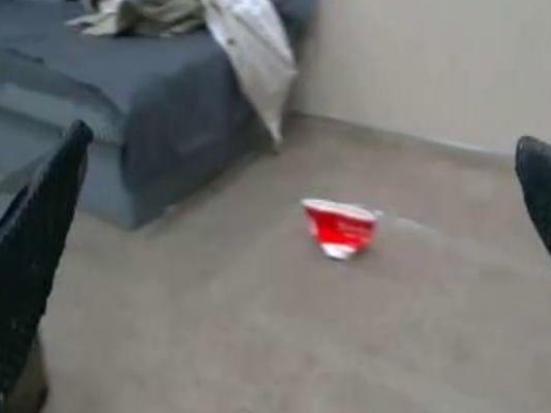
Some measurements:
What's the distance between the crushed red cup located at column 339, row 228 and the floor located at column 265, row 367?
approx. 0.32 m

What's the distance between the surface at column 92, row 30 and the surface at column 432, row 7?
approx. 0.98 m

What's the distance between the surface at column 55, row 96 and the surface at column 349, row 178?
approx. 0.76 m

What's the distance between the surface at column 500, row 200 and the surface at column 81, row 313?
approx. 0.98 m

